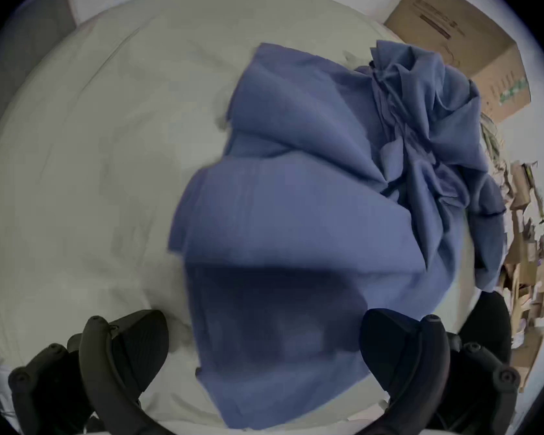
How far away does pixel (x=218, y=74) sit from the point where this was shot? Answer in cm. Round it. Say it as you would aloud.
Ten centimetres
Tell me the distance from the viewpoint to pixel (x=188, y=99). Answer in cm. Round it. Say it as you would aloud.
Nine centimetres
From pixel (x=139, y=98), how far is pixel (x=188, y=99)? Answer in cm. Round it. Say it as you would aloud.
Four centimetres
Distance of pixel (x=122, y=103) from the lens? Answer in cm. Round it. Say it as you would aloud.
Eight centimetres
